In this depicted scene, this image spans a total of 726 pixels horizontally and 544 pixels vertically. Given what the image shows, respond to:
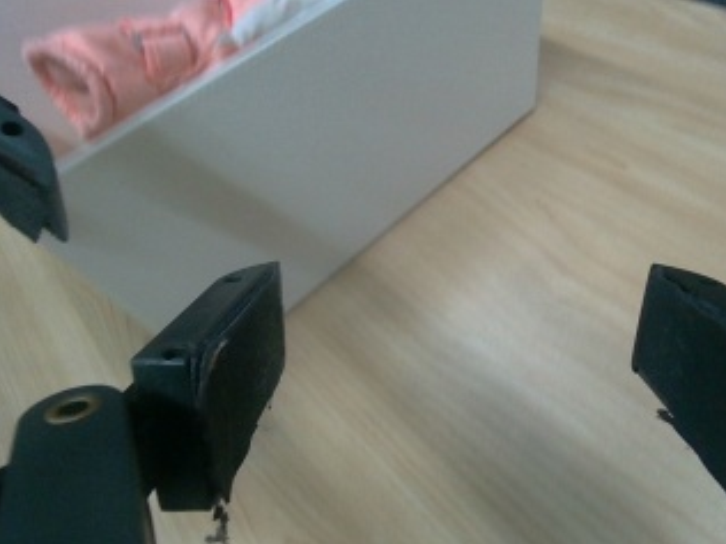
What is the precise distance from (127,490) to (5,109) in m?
0.075

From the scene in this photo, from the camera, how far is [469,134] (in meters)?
0.308

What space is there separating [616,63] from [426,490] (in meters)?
0.330

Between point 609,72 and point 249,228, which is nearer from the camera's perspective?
point 249,228

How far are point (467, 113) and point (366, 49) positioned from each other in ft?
0.316

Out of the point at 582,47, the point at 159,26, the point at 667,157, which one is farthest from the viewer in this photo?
the point at 582,47

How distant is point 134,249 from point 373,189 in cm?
12.6

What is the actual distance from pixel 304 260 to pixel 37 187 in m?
0.185

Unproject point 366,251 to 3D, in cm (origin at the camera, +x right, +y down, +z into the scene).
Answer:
(0.3, -1.3, 30.6)

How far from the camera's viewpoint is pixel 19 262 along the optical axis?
363mm

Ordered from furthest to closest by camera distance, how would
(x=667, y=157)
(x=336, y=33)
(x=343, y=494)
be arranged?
(x=667, y=157), (x=343, y=494), (x=336, y=33)

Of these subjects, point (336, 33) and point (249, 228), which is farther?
point (249, 228)

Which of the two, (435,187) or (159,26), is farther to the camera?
(435,187)

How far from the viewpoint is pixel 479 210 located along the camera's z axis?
0.305 m

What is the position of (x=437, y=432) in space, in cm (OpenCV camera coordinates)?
(3.6, 7.7, 23.6)

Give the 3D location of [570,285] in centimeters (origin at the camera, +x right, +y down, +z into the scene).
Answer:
(11.4, 0.8, 26.2)

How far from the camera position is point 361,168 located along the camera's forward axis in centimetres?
26.5

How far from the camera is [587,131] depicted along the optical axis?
32.3cm

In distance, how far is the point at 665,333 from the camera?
85 mm

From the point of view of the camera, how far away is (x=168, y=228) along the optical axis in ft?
0.700

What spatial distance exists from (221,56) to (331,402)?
19.4cm

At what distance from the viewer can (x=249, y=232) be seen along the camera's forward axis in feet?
0.793

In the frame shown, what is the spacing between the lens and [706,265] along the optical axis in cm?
25.1
